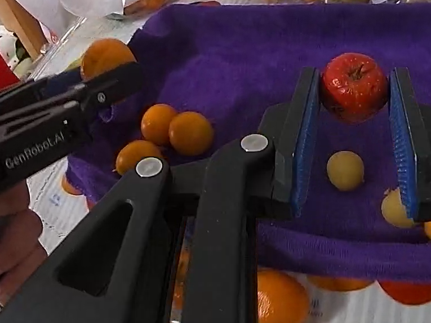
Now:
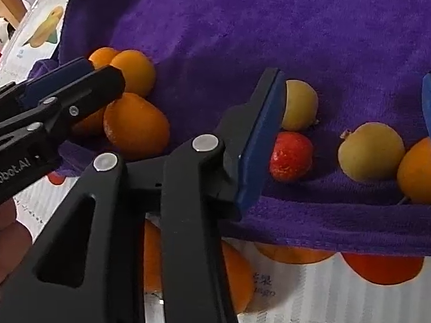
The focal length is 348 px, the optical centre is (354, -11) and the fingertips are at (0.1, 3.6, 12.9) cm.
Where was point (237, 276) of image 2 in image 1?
[294, 300]
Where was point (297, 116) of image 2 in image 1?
[349, 179]
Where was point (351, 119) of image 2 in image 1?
[390, 181]
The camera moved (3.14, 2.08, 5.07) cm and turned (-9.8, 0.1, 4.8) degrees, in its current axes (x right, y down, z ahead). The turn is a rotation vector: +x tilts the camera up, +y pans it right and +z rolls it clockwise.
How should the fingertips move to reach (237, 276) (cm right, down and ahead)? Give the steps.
In image 1: (294, 300)
Lens distortion: too large to triangulate
Depth by eye ≈ 10.0 cm
Right of the camera ≈ -4.8 cm
Down from the camera ≈ 11.8 cm
Offset = (right, down, depth) − fingertips = (-4.8, 11.8, 10.0) − (0.1, 3.6, 12.9) = (-4.9, 8.2, -2.9) cm
Between the fingers? no
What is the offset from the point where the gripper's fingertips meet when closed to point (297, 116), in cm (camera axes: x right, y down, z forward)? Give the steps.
In image 1: (349, 179)
Lens distortion: large, but it has little effect on this depth
With the camera's turn undone = (349, 179) rotated by (9.8, -0.1, -4.8) degrees = (361, 108)
Disparity in x = 361 − 297 = 64 px
Pixels from centre = 361 − 354 = 7 px
Depth = (focal length × move right − pixels from centre × move ahead) / disparity = (348 × 3.14 − 7 × 5.07) / 64 = (1092.72 − 35.49) / 64 = 1057.23 / 64 = 16.5 cm
Right of the camera ≈ -2.8 cm
Down from the camera ≈ 6.4 cm
Offset = (right, down, depth) − fingertips = (-2.8, 6.4, 16.5) − (0.1, 3.6, 12.9) = (-2.9, 2.8, 3.6) cm
Between the fingers? no
